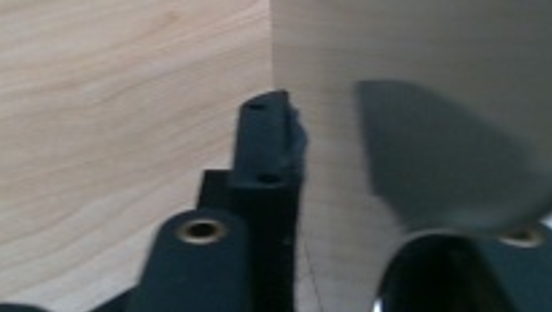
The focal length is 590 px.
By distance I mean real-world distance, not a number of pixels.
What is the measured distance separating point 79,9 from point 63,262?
14.1cm

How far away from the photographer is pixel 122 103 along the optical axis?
0.22 meters

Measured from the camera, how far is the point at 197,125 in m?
0.21

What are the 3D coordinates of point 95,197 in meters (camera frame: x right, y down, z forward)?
(-0.058, 0.013, 0.188)

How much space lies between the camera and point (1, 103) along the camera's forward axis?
221 millimetres

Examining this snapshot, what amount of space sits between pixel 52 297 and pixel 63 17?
147 mm

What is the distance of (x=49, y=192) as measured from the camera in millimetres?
190

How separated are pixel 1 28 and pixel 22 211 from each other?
0.11 metres

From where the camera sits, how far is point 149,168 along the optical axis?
196mm

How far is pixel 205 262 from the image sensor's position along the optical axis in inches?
2.70

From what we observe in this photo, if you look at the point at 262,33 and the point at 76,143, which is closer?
the point at 76,143

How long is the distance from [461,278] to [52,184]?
0.498ft

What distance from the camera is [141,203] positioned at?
0.19 metres

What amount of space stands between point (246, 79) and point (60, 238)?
9.2 cm

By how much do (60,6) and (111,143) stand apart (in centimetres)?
10.2

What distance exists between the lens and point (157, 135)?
0.21m

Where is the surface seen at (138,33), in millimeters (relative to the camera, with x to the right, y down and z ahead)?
(-60, -54, 252)

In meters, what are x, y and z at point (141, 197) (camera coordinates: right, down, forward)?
(-0.043, 0.013, 0.187)

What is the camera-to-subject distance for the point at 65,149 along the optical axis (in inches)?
8.00
